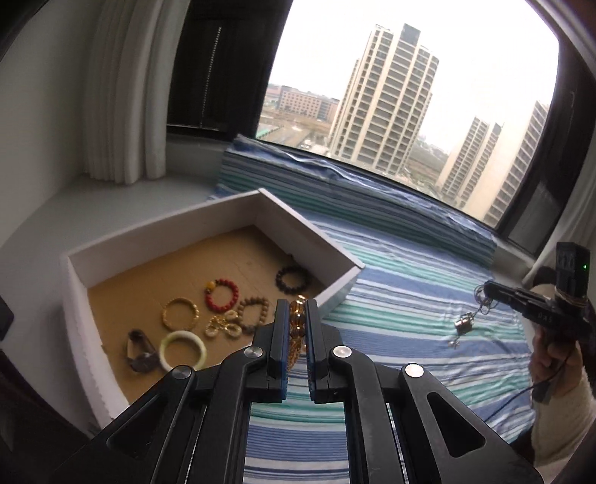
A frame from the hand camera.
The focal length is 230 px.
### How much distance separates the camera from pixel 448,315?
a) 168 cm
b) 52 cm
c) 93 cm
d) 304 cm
b

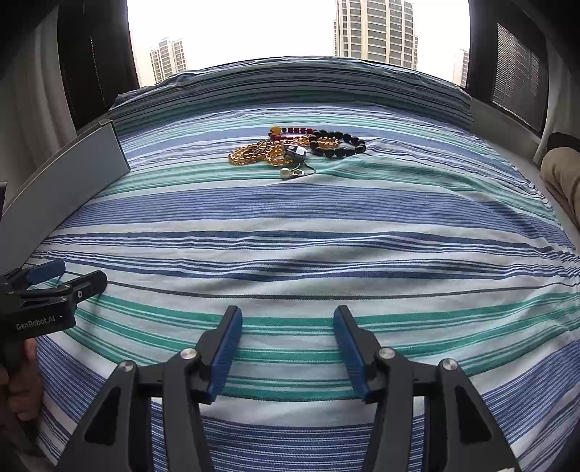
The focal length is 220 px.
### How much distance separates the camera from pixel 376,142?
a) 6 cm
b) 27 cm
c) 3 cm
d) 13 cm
b

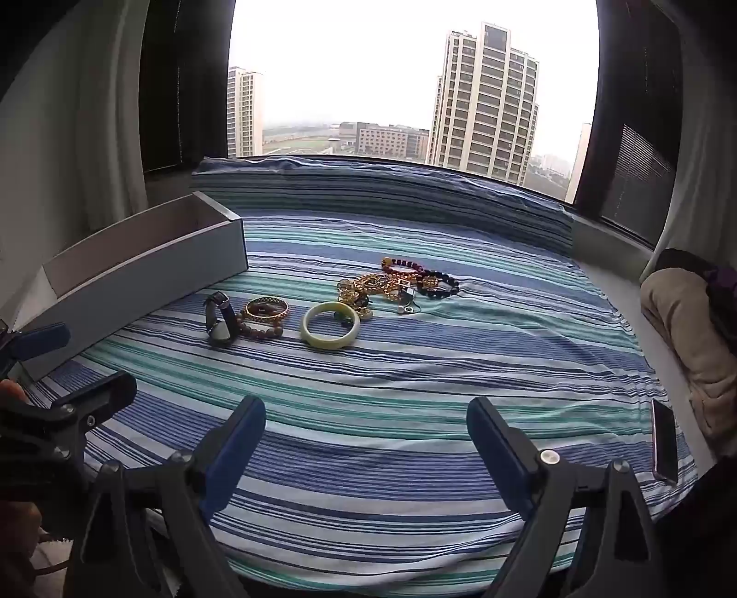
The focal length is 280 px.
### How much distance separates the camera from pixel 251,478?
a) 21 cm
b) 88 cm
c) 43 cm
a

